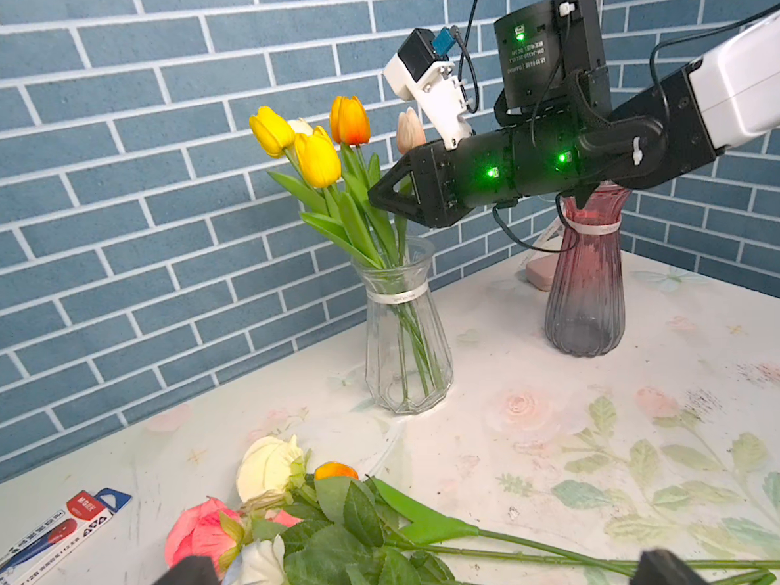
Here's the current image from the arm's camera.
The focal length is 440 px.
If we only count the gripper's forward direction, how far is the black motor housing at <547, 52> from the fingertips? Round it. Spell it out.
Answer: twenty-nine centimetres
hmm, the black motor housing at <547, 52>... left of my hand or right?
Answer: right
